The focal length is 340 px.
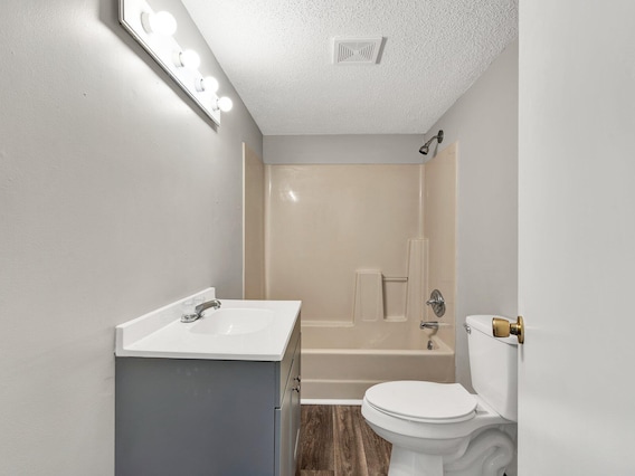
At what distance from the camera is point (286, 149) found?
10.9ft

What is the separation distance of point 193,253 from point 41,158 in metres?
0.87

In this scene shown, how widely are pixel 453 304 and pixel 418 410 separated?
122 centimetres

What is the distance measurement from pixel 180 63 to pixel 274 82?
0.93 metres

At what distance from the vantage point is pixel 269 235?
3348mm

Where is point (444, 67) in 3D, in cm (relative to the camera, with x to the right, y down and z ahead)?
(72, -97, 196)

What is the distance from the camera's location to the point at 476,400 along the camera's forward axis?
1.57 m

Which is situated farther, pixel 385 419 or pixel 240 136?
pixel 240 136

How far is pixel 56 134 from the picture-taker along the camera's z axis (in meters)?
0.75

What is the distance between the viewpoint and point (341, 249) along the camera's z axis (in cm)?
334

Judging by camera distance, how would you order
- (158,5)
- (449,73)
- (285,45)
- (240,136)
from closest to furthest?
1. (158,5)
2. (285,45)
3. (449,73)
4. (240,136)

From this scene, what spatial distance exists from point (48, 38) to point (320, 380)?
2460 mm

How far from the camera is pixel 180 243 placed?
1.41 m

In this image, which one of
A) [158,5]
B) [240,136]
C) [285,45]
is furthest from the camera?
[240,136]

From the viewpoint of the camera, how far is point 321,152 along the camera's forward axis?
332 cm

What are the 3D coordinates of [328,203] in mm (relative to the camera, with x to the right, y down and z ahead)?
(102, -334, 3352)

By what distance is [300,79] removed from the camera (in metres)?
2.11

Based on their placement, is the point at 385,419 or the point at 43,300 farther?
the point at 385,419

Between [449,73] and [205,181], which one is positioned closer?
[205,181]

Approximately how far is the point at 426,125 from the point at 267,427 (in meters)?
2.79

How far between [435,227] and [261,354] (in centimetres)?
235

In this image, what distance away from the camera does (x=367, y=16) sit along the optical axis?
148 cm

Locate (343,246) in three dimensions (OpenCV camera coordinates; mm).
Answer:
(255, 83, 3341)
